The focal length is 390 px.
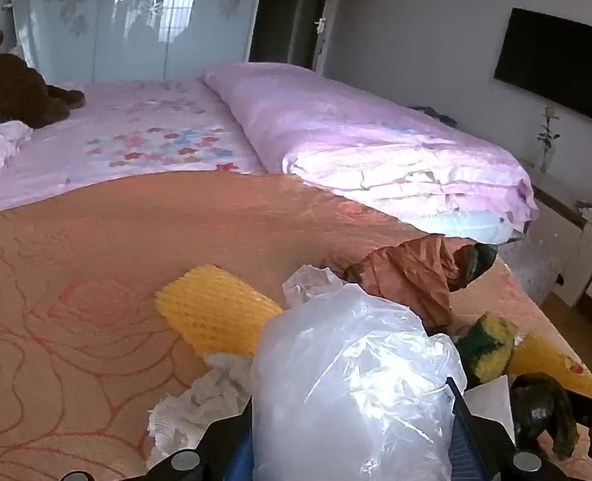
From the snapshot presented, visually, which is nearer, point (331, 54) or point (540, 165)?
point (540, 165)

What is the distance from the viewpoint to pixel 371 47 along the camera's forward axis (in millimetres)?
3387

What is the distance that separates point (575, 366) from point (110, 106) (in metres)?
1.72

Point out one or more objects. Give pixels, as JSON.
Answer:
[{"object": "crumpled clear plastic bag", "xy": [354, 410]}, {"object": "orange rose-patterned bedspread", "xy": [10, 379]}]

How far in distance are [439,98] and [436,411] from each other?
2.98 m

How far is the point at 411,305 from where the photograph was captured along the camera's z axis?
24.6 centimetres

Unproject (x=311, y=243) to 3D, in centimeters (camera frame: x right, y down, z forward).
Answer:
(1.4, 0.3, 36.5)

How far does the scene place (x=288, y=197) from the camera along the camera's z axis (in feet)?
1.55

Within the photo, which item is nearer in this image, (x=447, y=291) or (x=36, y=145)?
(x=447, y=291)

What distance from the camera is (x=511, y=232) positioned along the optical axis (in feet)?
3.70

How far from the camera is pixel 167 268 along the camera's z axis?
0.978ft

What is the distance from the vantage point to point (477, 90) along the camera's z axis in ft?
7.53

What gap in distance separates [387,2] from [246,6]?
4.241 feet

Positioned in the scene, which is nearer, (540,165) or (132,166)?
(132,166)

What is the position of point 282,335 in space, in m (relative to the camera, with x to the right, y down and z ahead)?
(-0.004, 0.026, 0.105)

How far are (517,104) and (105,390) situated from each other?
2.51m

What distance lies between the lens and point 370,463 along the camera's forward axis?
7.7 cm

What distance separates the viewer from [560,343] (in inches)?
11.09
